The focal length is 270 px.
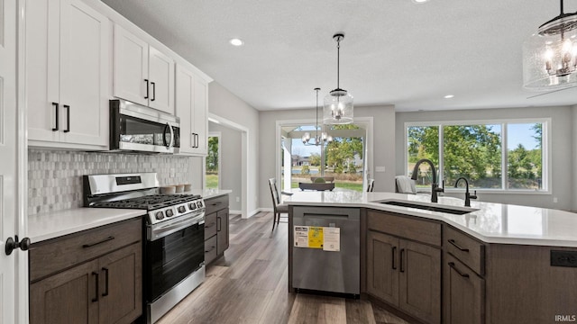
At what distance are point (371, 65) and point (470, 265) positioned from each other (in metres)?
2.94

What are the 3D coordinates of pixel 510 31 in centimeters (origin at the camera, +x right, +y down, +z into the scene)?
(229, -135, 279)

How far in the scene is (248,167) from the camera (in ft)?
19.9

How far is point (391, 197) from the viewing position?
2703 mm

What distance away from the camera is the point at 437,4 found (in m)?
2.31

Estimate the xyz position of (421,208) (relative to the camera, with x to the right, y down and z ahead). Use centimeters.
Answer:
(116, 40, 235)

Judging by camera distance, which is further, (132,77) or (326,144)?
(326,144)

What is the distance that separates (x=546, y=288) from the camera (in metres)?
1.30

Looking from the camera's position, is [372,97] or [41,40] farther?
[372,97]

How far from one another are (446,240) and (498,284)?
0.44 m

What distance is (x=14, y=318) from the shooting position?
3.84 ft

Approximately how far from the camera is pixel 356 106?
6402 mm

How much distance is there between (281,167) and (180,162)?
349 centimetres

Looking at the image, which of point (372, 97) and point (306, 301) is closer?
point (306, 301)

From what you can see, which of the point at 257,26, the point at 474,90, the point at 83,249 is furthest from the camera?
the point at 474,90

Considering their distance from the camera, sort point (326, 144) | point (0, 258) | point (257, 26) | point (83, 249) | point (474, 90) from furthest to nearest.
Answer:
point (326, 144), point (474, 90), point (257, 26), point (83, 249), point (0, 258)

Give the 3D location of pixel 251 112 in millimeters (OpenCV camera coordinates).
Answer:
(-872, -1166, 6293)

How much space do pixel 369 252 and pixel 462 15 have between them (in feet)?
7.62

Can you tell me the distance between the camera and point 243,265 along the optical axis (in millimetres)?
3236

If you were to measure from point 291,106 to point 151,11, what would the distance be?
13.8ft

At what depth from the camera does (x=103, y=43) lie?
195cm

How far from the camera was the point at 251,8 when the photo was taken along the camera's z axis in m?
2.36

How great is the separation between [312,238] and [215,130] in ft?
15.3
